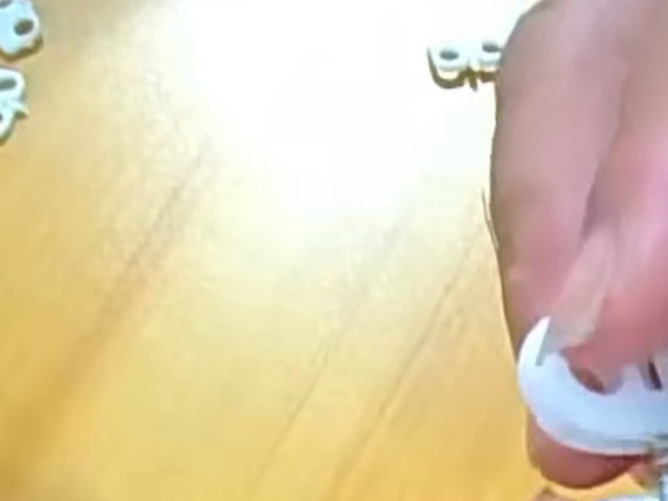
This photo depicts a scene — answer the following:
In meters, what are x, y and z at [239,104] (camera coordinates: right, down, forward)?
(-0.022, -0.034, 0.287)

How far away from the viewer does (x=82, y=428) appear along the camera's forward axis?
250 mm

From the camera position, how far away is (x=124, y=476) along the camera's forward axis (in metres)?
0.25

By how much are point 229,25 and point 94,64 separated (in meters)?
0.03

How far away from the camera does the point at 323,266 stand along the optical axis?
26.8cm

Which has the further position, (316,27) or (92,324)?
(316,27)

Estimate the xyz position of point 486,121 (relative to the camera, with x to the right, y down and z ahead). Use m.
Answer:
(0.035, -0.030, 0.285)

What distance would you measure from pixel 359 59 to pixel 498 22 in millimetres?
34

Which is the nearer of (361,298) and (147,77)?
(361,298)

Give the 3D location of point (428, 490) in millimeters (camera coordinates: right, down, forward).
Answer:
(19, 49, 246)

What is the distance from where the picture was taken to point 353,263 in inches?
10.54

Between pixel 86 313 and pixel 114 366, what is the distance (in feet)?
0.05

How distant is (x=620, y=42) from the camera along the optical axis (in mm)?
133

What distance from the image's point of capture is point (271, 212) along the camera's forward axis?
10.82 inches

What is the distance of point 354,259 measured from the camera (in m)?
0.27

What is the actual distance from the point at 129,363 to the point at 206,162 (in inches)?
2.05

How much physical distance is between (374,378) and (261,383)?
2.4 cm

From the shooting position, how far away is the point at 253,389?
0.26 m

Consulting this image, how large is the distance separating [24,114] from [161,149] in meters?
0.03

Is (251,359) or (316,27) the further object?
(316,27)

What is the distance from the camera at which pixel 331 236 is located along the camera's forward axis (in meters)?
0.27
